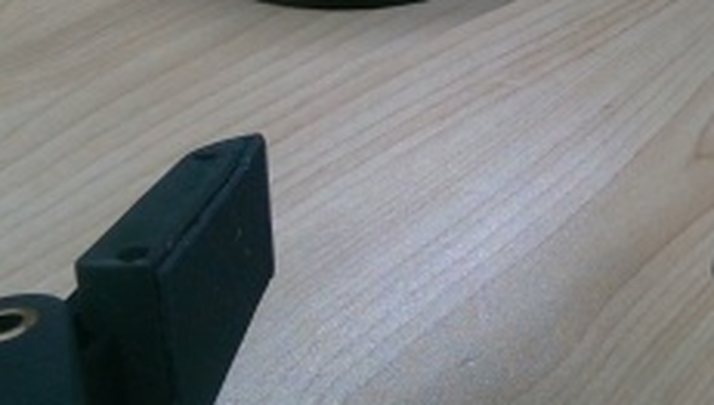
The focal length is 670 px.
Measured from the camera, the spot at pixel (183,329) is 7.4 cm away.
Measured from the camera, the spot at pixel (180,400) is 7.4 cm away.
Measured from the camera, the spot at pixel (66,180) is 17.2 cm away.
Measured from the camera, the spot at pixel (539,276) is 14.8 cm away.
